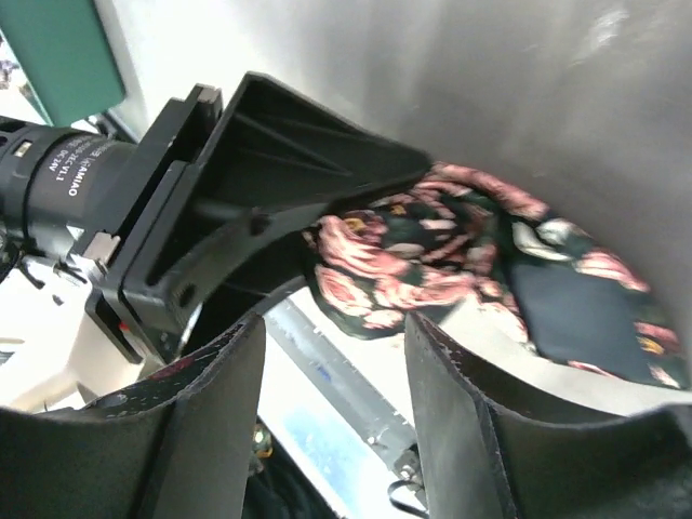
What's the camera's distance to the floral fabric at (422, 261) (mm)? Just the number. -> 151
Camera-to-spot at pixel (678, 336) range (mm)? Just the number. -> 140
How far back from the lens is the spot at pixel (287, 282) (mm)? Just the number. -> 186
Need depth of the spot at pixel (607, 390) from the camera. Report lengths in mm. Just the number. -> 175
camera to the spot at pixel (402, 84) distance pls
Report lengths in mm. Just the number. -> 173
